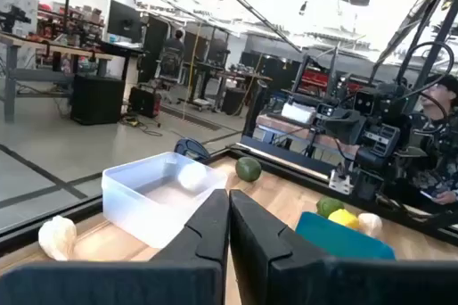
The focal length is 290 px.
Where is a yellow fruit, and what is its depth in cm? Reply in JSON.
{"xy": [339, 214], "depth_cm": 52.9}
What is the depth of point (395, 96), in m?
0.552
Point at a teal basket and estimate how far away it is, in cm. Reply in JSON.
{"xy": [346, 243], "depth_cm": 42.2}
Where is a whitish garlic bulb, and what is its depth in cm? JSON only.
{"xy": [56, 233], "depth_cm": 31.5}
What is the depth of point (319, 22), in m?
4.494
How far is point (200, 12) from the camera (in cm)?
494.0
